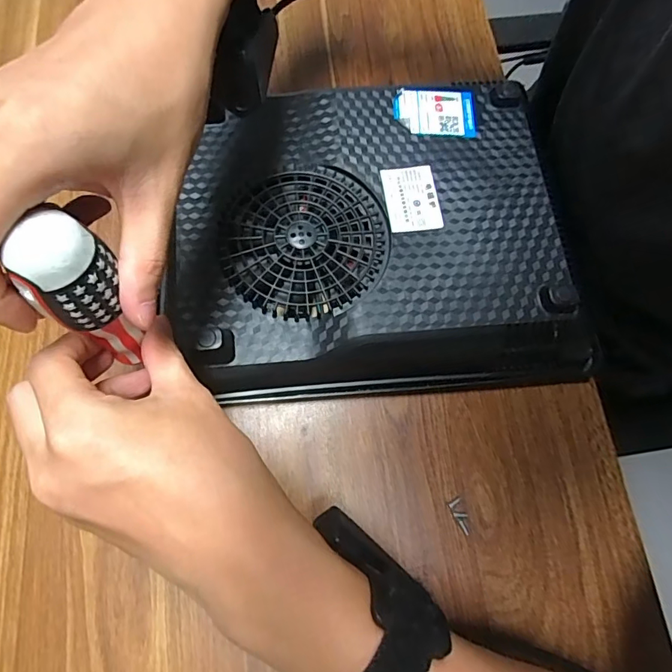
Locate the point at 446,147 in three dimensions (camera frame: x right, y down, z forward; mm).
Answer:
(89, -153, 376)

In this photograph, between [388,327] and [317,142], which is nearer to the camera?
[388,327]

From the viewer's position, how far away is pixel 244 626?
0.177m

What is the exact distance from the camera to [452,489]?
351mm

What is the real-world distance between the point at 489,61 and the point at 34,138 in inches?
18.61

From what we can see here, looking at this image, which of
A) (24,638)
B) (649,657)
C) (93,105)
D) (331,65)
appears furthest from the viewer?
(331,65)

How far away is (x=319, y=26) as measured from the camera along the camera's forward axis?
0.467 m

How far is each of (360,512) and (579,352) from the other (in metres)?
0.208

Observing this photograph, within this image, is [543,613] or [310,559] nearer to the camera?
[310,559]

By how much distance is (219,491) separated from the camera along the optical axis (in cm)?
17.9

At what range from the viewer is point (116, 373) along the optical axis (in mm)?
245

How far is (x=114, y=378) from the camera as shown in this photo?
23.9cm

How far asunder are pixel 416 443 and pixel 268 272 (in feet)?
0.559

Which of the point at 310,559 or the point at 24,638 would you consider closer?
the point at 310,559

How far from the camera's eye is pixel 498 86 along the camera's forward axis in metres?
0.392

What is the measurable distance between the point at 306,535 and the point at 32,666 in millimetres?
250

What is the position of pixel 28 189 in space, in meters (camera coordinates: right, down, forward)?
(-0.100, -0.048, 0.144)

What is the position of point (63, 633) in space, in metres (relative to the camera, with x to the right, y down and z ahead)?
(-0.178, 0.194, 0.301)

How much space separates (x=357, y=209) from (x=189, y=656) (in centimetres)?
32.9

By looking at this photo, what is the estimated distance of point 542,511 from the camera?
1.161 ft

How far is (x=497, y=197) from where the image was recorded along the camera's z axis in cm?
36.7

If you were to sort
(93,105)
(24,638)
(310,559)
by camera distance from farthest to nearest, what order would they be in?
(24,638) → (310,559) → (93,105)

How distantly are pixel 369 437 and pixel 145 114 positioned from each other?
10.50 inches
